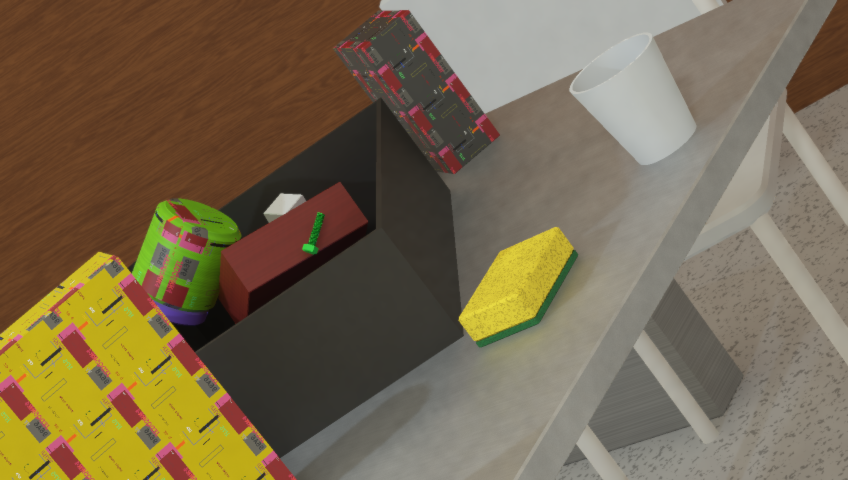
viewer distance to the box at [417, 88]: 243 cm.
viewer distance to the jar at [184, 258]: 228 cm.
viewer distance to the spot at [463, 150]: 245 cm.
viewer distance to the cup at [636, 99]: 206 cm.
viewer distance to the spot at [754, 249]: 418 cm.
viewer distance to the spot at [225, 310]: 244 cm.
